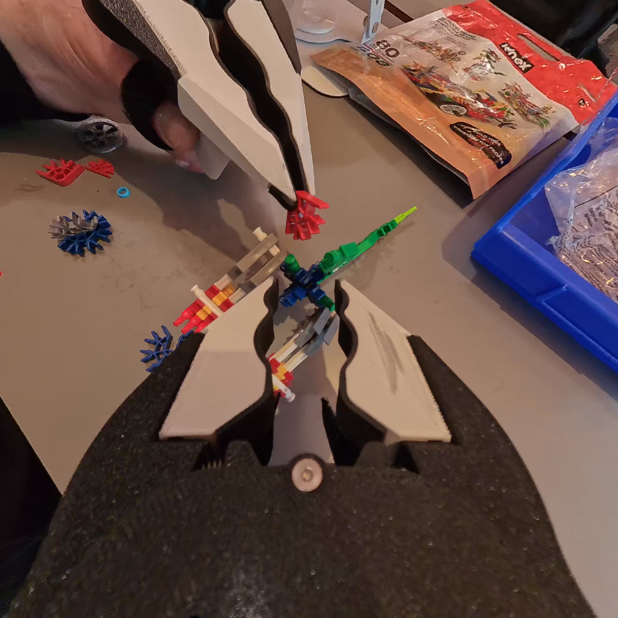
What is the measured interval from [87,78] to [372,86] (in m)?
0.26

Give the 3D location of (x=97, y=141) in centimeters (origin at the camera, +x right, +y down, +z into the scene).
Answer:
(-19.0, -15.1, 23.3)

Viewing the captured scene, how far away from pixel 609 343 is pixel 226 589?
0.900 feet

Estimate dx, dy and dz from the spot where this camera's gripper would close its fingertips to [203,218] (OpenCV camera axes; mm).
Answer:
(-92, -63, 72)

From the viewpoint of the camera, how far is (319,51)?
31.4 centimetres

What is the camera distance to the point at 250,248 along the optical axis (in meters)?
0.22

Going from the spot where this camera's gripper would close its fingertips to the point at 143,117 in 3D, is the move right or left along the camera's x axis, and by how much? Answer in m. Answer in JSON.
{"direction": "left", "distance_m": 0.085}

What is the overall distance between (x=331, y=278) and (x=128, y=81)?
164 mm

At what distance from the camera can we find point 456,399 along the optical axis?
0.07 meters

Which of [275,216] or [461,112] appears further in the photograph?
[461,112]

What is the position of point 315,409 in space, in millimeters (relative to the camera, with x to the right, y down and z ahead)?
(4, 71, 184)

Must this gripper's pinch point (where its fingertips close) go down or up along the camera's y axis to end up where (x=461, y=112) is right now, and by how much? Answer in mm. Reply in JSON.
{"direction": "up", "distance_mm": 209}

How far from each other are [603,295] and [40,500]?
49.3cm

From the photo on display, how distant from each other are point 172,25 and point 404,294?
208 millimetres

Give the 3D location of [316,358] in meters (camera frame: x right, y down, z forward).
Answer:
(0.006, 0.037, 0.196)

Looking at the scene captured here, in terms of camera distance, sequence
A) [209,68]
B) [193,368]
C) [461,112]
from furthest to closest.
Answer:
[461,112], [209,68], [193,368]

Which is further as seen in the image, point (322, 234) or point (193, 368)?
point (322, 234)

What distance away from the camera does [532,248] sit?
0.613 ft

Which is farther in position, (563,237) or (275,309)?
(563,237)

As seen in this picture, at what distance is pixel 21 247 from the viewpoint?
198 mm

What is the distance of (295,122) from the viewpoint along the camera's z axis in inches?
4.91

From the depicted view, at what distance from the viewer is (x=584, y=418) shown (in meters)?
0.20

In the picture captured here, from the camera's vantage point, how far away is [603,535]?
17.6 centimetres

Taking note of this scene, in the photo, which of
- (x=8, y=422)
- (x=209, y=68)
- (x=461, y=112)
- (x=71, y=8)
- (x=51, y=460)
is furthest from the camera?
(x=461, y=112)

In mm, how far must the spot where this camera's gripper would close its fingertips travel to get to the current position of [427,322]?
119

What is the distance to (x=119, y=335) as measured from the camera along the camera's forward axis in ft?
0.61

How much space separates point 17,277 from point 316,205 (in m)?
0.23
